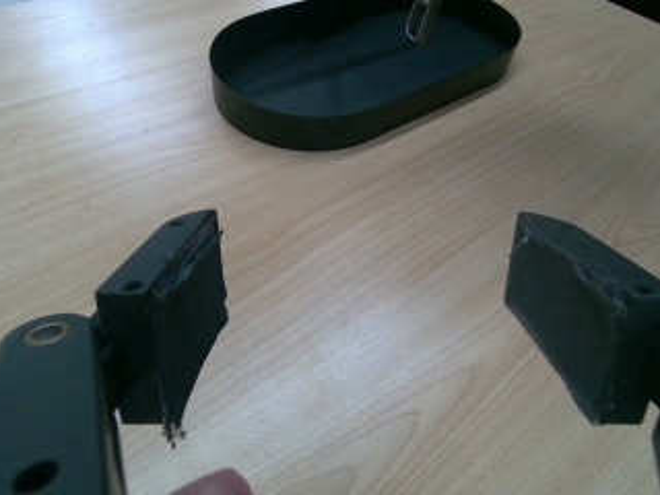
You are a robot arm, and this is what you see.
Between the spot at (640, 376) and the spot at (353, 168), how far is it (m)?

~0.250 m

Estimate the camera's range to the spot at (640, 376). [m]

~0.075 m

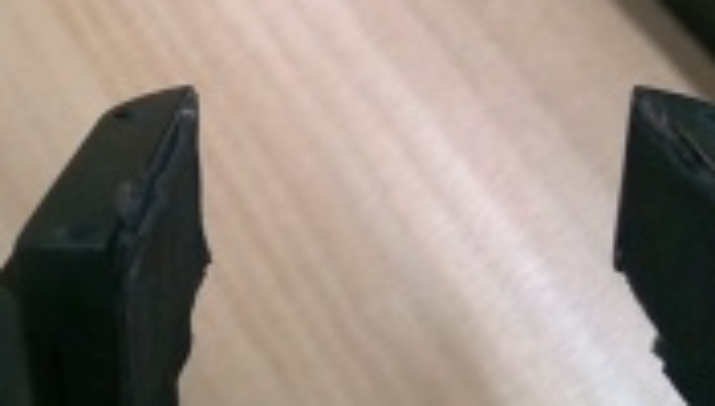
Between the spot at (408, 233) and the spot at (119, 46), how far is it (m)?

~0.075 m

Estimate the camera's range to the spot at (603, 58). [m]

~0.187 m

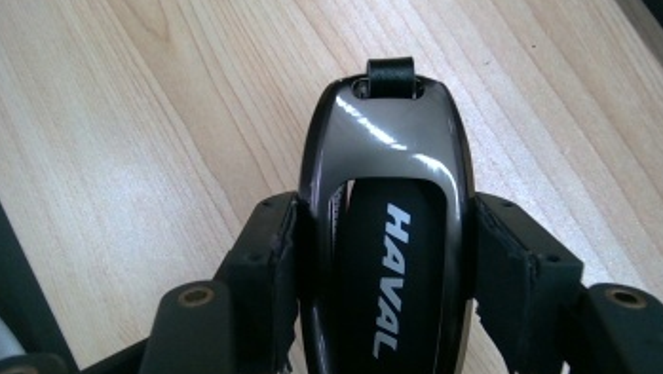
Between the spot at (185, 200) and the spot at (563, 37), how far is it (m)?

~0.161 m

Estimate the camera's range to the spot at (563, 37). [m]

~0.154 m

